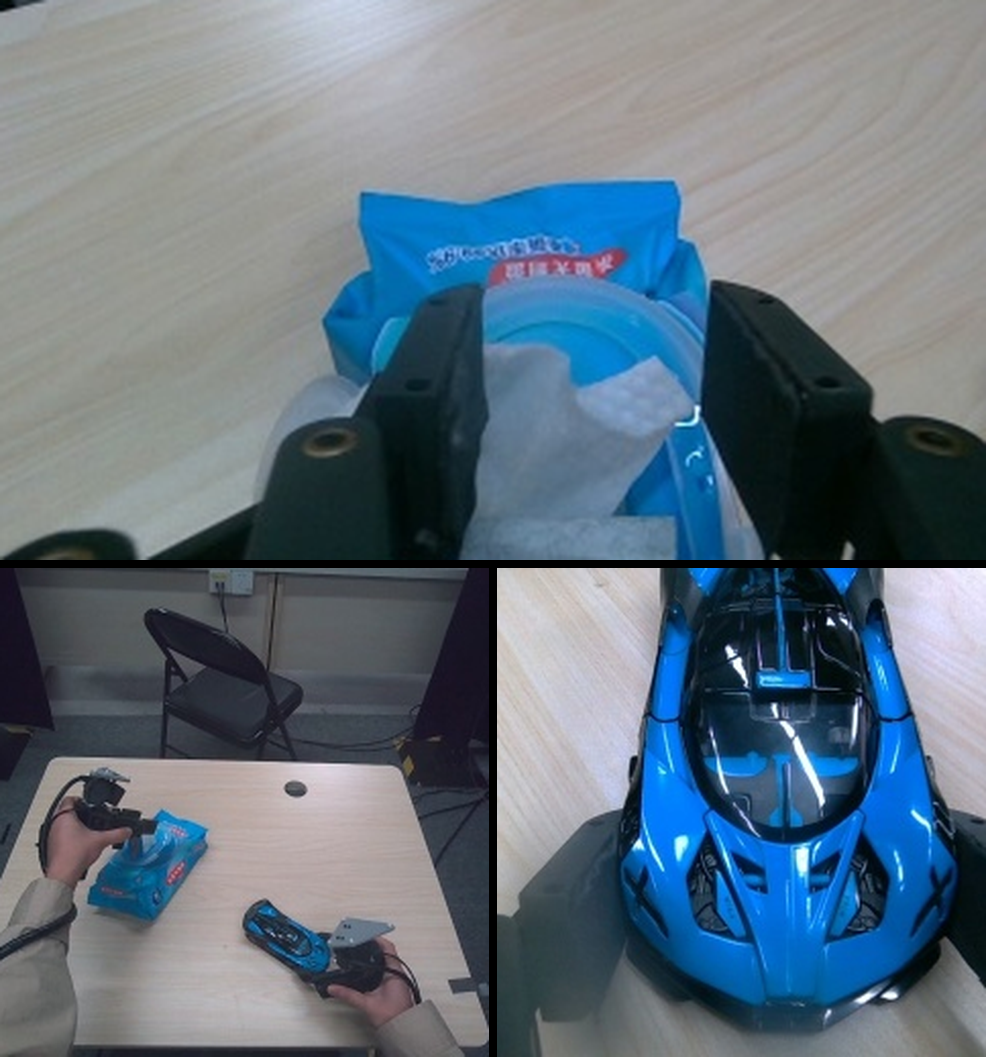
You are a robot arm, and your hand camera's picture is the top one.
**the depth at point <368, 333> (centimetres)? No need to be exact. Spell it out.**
seventeen centimetres

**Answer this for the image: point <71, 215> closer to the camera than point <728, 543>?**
no

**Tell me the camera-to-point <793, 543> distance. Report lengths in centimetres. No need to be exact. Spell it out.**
seven centimetres

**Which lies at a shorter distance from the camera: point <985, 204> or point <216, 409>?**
point <216, 409>

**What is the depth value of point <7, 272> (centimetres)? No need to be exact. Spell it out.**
twenty-three centimetres

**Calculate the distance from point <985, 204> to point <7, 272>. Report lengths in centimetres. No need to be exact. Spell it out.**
forty-one centimetres

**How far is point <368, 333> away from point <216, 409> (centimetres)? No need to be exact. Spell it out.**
eight centimetres

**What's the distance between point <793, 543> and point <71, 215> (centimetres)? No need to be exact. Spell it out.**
twenty-six centimetres

